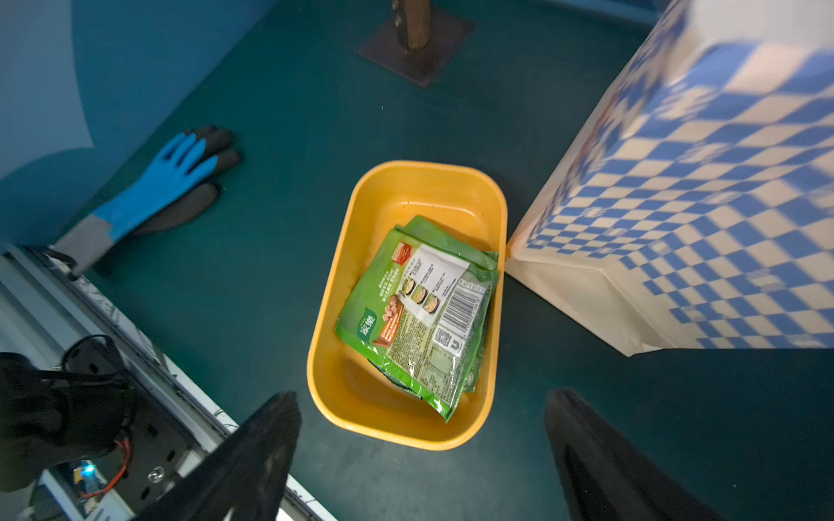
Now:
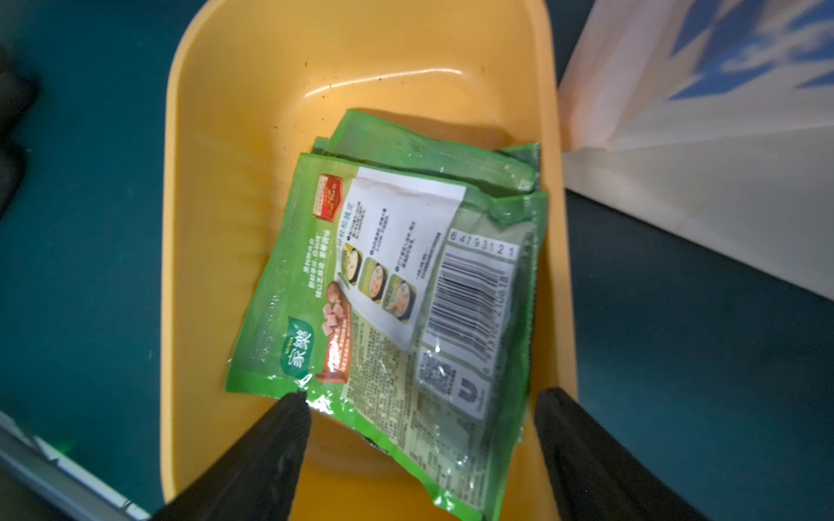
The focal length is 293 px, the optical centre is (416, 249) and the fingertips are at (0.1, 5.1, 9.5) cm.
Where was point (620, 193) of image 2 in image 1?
[536, 285]
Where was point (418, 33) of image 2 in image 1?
[456, 194]
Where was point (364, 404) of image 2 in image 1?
[399, 356]
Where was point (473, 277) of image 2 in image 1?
[465, 298]
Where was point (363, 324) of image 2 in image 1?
[409, 314]
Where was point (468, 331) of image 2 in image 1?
[459, 320]
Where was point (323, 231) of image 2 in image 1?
[395, 268]
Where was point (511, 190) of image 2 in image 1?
[486, 268]
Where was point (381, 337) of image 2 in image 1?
[418, 321]
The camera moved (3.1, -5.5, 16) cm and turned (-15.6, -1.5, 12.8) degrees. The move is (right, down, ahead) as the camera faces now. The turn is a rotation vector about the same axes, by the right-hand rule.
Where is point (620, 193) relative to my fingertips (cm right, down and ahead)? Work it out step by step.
Same point in image 1: (536, 285)
Lens distortion: small
With the camera's turn undone = (536, 285) rotated by (15.6, 1.5, -12.8) degrees = (543, 176)
Shift in x = 543 - 620 = -77 px
Pixels from centre = 543 - 416 = 127 px
Depth = (focal length * move right - pixels from centre * move ahead) / shift = (293 * 3.1 - 127 * 16) / (-77) = (908.3 - 2032) / (-77) = -1123.7 / (-77) = 14.6 cm
Right of the camera ≈ 10.2 cm
Down from the camera ≈ -2.6 cm
Offset = (right, down, depth) - fingertips = (10.2, -2.6, 14.6) - (0.1, 5.1, 9.5) = (10.1, -7.7, 5.1) cm
Is that point where the fingertips would close? no
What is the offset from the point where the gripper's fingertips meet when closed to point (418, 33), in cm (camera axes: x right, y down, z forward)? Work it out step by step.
Same point in image 1: (456, 194)
Lens distortion: small, but non-square pixels can throw off triangulation
Estimated depth ≈ 15.9 cm
Right of the camera ≈ 0.1 cm
Down from the camera ≈ -11.0 cm
Offset = (right, down, depth) - fingertips = (0.1, -11.0, 15.9) - (0.1, 5.1, 9.5) = (0.0, -16.1, 6.4) cm
Is that point where the fingertips would close? no
